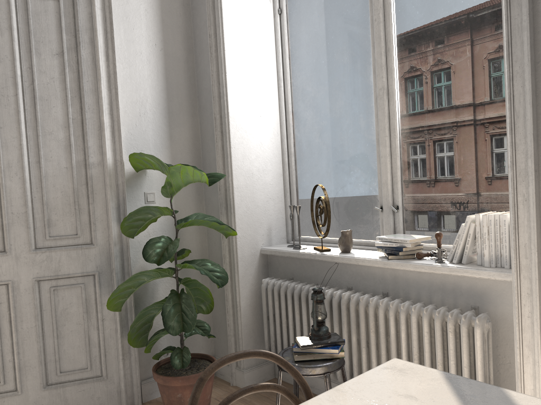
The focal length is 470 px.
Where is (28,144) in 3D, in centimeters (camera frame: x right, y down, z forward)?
(-146, -38, 284)

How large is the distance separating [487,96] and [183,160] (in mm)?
1974

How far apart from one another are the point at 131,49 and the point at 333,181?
1589 mm

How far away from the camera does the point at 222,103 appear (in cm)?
317

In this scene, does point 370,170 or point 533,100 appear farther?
point 370,170

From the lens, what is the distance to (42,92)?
2861mm

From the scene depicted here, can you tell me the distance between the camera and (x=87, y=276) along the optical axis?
9.71 ft

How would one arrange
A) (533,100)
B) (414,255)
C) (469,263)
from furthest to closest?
1. (414,255)
2. (469,263)
3. (533,100)

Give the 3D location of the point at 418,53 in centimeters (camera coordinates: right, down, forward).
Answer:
(82, -85, 261)

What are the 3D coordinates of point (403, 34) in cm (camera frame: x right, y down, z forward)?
(76, -98, 267)

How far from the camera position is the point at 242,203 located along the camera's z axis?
3201 mm

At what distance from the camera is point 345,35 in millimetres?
2983

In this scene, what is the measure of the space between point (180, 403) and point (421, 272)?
1.57m

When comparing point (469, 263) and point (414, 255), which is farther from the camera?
point (414, 255)

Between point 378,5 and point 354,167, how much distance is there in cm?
97

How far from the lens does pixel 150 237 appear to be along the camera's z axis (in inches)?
124

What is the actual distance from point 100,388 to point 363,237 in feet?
6.35

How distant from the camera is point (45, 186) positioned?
113 inches

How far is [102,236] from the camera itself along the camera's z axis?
2.97 meters

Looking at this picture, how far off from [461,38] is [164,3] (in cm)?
197

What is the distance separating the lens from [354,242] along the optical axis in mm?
3025

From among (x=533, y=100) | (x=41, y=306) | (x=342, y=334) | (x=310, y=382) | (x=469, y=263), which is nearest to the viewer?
(x=533, y=100)

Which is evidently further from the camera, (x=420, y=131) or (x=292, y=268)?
(x=292, y=268)
